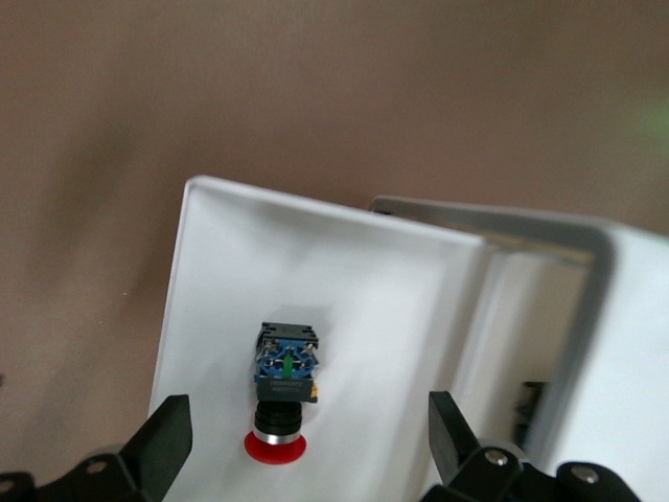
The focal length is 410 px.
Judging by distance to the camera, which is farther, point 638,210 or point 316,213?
point 638,210

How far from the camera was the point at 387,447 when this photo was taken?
0.265m

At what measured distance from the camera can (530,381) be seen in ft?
0.729

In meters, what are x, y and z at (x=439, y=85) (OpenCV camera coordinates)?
(0.101, -0.165, 0.398)

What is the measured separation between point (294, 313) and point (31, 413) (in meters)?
0.317

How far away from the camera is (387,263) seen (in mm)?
230

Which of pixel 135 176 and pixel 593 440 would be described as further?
pixel 135 176

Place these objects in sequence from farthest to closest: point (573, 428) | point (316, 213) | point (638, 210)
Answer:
point (638, 210), point (316, 213), point (573, 428)

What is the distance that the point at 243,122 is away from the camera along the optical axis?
1.200ft

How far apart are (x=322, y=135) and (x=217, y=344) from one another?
228mm

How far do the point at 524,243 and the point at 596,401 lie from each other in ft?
0.244

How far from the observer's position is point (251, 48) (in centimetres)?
35.5

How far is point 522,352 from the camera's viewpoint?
0.723 ft

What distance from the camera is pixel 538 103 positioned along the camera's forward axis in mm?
424

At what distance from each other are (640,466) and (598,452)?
25 millimetres

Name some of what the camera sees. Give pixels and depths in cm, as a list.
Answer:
- red button [283,392]: 22.6 cm

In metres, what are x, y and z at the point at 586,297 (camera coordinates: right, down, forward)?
(0.097, 0.017, 0.156)

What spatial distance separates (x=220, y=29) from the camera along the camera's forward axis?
0.347m
